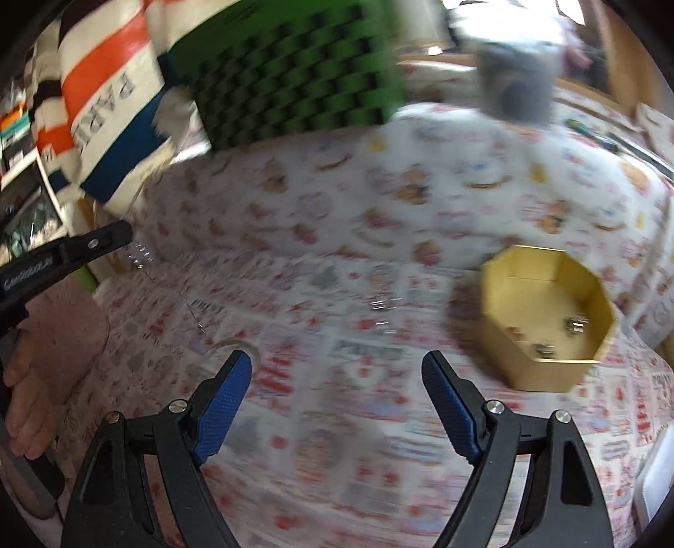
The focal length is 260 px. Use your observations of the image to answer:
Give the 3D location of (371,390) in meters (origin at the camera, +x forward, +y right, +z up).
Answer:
(0.167, 0.024, -0.073)

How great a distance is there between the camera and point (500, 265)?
190 mm

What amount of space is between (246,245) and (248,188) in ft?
0.29

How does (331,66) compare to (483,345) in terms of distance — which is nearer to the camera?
(331,66)

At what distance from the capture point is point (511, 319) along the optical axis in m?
0.18

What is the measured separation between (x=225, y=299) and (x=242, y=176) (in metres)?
0.13

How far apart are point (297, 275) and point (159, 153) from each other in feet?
0.88

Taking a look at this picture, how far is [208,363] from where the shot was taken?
20.1 cm

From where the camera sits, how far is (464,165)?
16.7cm

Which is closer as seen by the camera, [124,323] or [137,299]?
[124,323]

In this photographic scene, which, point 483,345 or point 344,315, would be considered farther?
point 344,315

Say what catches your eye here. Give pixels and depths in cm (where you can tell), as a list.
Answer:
- gold octagonal box [547,316]: 16.8 cm
- bangle [231,347]
- grey tub [513,76]
- fine chain [168,287]

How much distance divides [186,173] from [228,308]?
18.2cm

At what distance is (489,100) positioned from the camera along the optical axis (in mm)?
141

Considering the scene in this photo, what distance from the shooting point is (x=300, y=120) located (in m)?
0.16

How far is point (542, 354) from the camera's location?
0.480ft

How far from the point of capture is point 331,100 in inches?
5.73

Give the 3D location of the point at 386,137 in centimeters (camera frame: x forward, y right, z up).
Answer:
(17.4, 3.7, 11.3)
